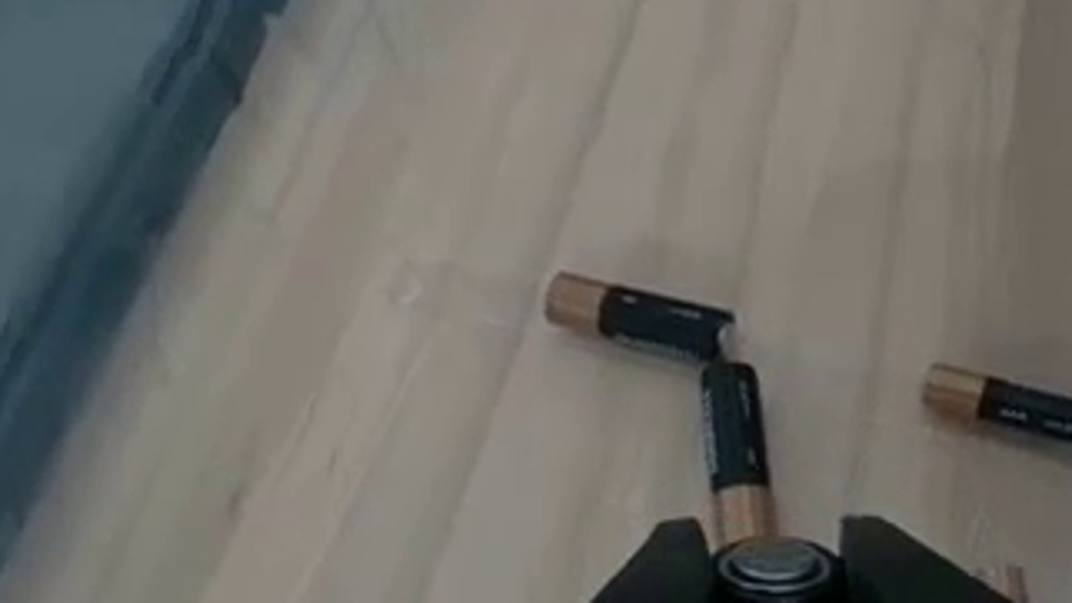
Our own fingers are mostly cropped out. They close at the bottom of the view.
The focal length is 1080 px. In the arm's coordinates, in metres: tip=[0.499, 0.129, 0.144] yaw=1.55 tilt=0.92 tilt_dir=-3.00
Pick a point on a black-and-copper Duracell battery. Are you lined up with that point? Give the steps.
Black-and-copper Duracell battery: at (644, 321)
Where the gripper would land if it went straight down: (756, 574)
Gap right in the image ≈ -0.038 m
Gap up in the image ≈ 0.115 m
Image right, in the arm's axes = (cos(yaw), sin(yaw)) = (cos(1.55), sin(1.55)) = (0.021, 1.000)
Image up, in the arm's axes = (-sin(yaw), cos(yaw)) = (-1.000, 0.021)
Move = gap right × image right + gap up × image up = -0.038 × (0.021, 1.000) + 0.115 × (-1.000, 0.021) = (-0.116, -0.036) m
Target = tip + move = (0.499, 0.129) + (-0.116, -0.036) = (0.383, 0.093) m
Distance to move = √((-0.116)² + (-0.036)²) = 0.121 m
Lined up (within 0.02 m)? 0.121 ≥ 0.02, so no
